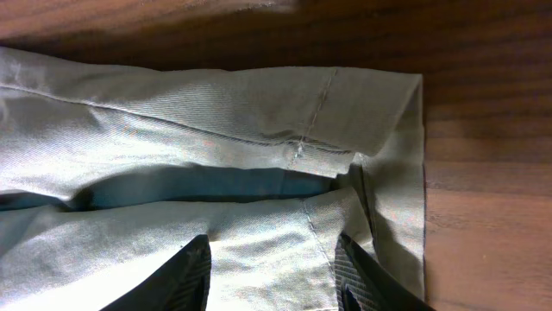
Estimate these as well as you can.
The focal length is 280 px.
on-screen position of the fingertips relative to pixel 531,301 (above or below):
above
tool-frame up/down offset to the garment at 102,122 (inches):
up 1.8
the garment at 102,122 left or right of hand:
left
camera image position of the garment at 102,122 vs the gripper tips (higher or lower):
higher
